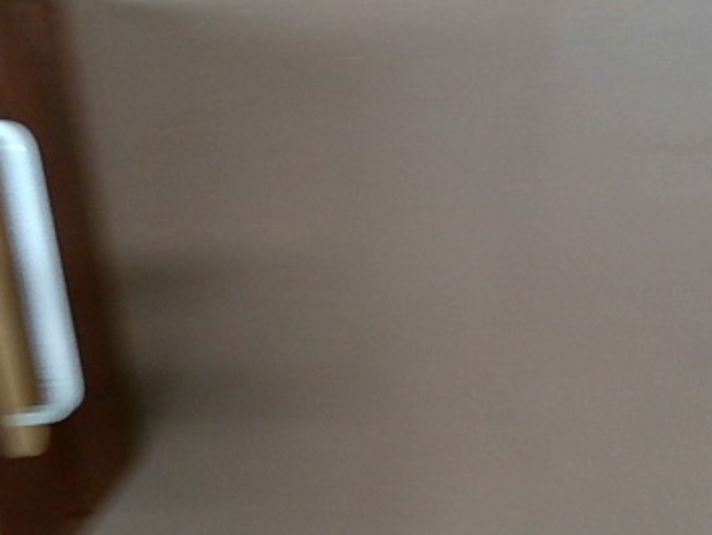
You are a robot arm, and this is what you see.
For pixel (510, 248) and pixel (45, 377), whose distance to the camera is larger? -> pixel (510, 248)
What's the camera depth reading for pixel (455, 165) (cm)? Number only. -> 53.9
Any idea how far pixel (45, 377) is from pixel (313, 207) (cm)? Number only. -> 20.9
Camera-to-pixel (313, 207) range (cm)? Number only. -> 55.5
